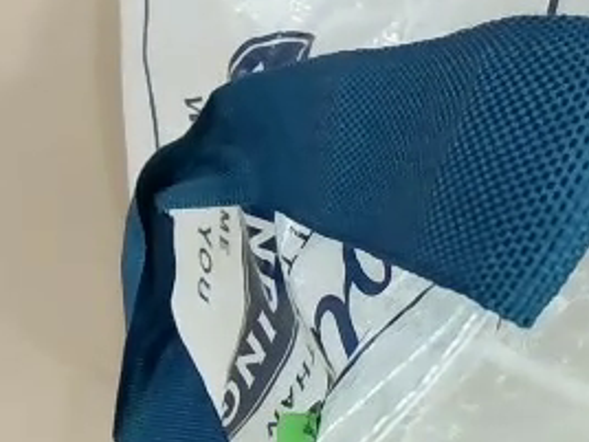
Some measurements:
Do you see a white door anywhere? No.
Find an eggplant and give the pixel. Can't see any eggplant.
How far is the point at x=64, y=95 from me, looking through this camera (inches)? Around 13.5 inches.
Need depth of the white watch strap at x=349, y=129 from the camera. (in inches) No white watch strap in view.
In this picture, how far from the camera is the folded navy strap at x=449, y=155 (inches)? Around 4.4 inches.
